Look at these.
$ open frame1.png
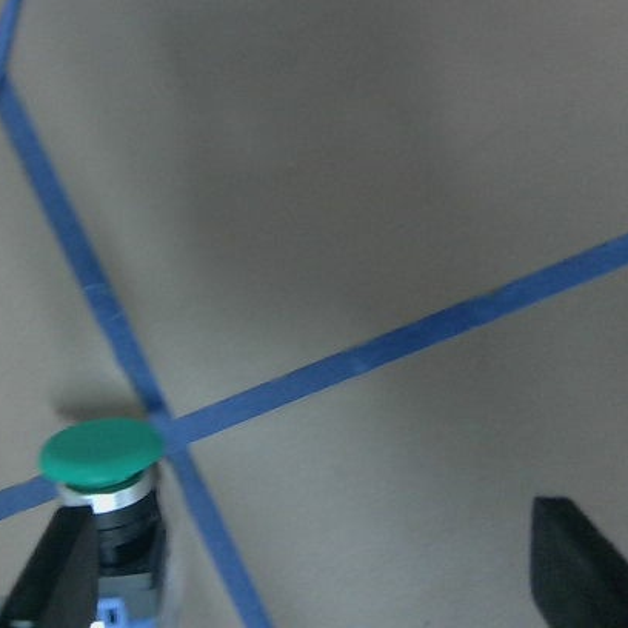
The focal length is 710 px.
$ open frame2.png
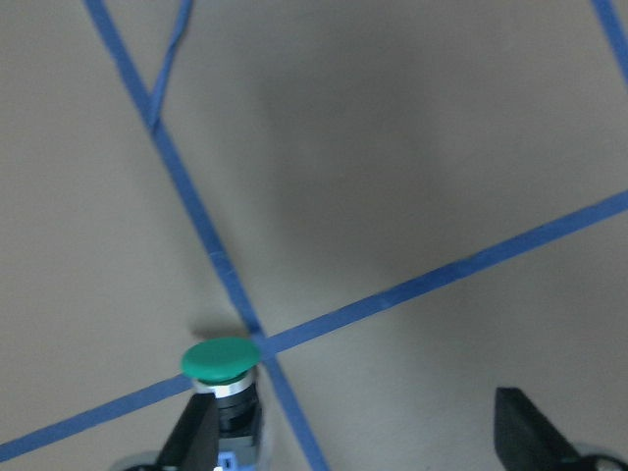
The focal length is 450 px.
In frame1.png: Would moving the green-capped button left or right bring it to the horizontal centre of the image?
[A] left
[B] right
[B]
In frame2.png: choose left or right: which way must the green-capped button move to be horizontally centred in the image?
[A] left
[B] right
[B]
